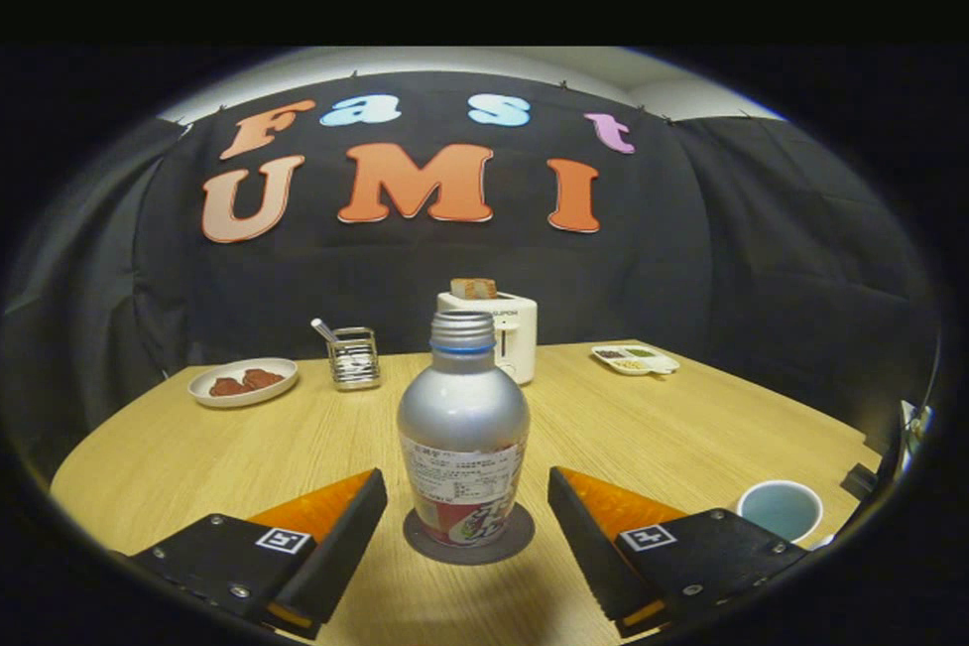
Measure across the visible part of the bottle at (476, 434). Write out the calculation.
Actual size ≈ 6.1 cm
Edges: (398, 438), (528, 433)
Size in pixels = √((528 - 398)² + (438 - 433)²) = 130 px
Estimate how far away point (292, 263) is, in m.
0.57
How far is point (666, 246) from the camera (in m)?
0.64
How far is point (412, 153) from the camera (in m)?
0.51
